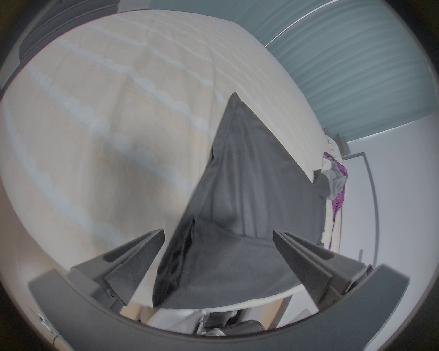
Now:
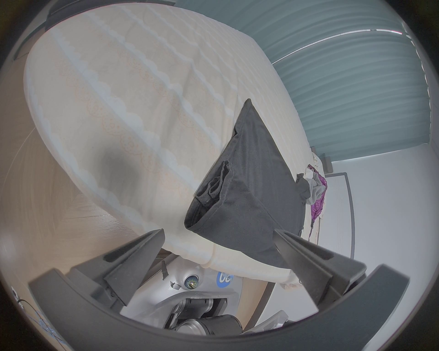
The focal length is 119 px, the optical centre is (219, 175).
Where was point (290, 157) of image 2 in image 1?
[303, 153]
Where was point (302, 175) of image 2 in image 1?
[319, 171]
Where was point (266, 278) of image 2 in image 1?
[280, 298]
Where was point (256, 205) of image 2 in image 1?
[257, 246]
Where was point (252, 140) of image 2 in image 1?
[245, 155]
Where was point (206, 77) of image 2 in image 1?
[156, 84]
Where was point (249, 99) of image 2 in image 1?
[234, 94]
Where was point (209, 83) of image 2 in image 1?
[162, 90]
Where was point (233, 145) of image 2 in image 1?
[211, 178]
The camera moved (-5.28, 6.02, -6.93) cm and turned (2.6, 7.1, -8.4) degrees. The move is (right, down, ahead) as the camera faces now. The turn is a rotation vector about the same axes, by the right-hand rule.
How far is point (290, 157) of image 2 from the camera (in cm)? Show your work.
Same point in image 1: (303, 153)
Lens distortion: too large to triangulate
Depth by eye ≈ 47.0 cm
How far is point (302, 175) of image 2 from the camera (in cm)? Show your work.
Same point in image 1: (319, 171)
Lens distortion: too large to triangulate
Depth by eye ≈ 49.6 cm
